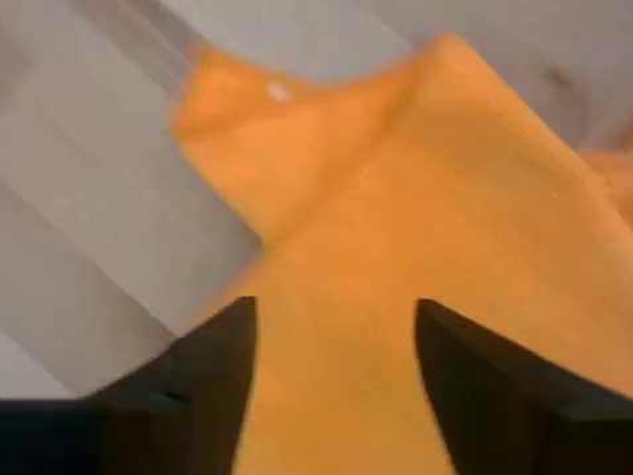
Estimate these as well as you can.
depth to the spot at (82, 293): 16.7 cm
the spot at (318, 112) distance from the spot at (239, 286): 7.2 cm
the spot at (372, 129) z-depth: 16.3 cm
